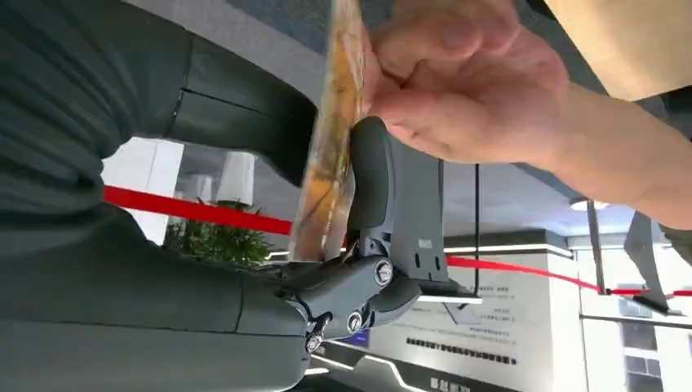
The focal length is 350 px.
| the spot at pixel (x=163, y=162) range from camera | 2.7 metres |
| depth difference (the spot at pixel (x=407, y=371) farther than the spot at pixel (x=630, y=331)) | 1.2 metres |
| camera depth of the spot at pixel (x=545, y=335) | 4.3 metres |
| the spot at pixel (x=527, y=209) distance to camera | 3.8 metres |
| the spot at pixel (x=562, y=304) z-depth | 4.5 metres |
| the spot at pixel (x=527, y=255) observed depth | 4.7 metres |
| the spot at pixel (x=562, y=304) to the spot at pixel (x=527, y=209) straight line | 1.7 metres |
